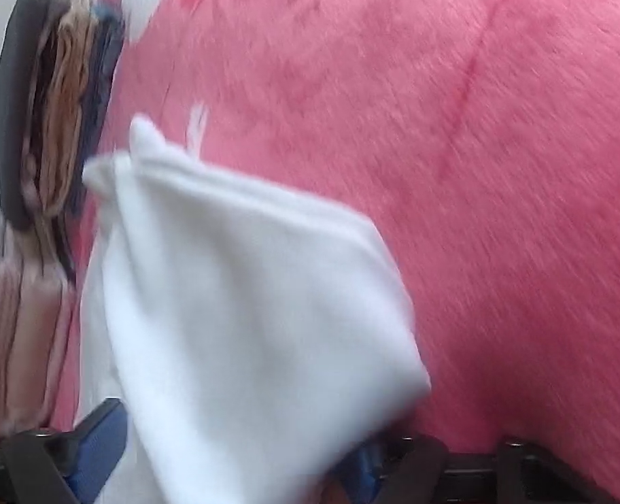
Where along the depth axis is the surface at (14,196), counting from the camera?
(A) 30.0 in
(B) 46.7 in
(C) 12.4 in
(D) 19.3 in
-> D
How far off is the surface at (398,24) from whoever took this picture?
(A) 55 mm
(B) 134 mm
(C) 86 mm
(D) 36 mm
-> B
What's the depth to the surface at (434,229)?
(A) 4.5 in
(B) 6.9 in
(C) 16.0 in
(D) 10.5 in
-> A
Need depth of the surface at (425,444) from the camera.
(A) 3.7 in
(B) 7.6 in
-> A
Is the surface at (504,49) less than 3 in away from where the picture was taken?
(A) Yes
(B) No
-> B
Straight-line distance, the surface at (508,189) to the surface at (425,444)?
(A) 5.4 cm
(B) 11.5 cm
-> A
